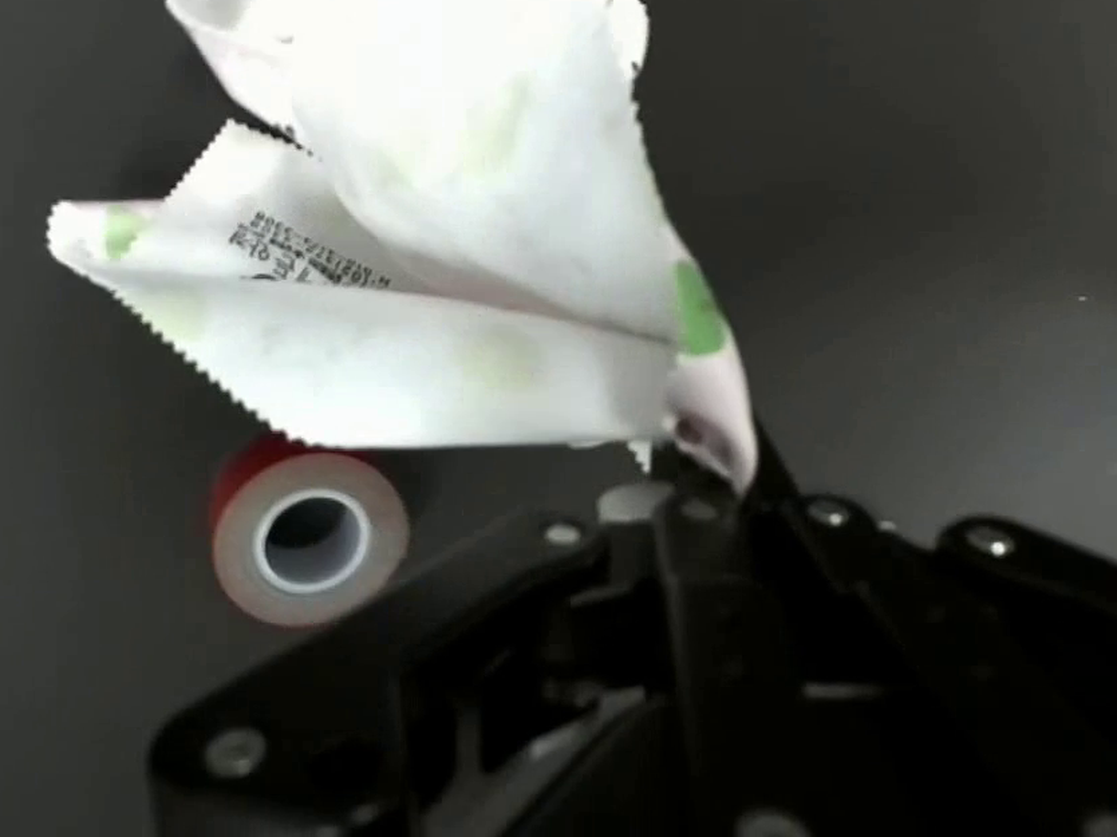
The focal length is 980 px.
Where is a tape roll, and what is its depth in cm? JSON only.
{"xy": [310, 517], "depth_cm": 28.5}
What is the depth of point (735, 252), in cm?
32.3
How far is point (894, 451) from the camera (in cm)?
37.6
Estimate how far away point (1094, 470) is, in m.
0.422
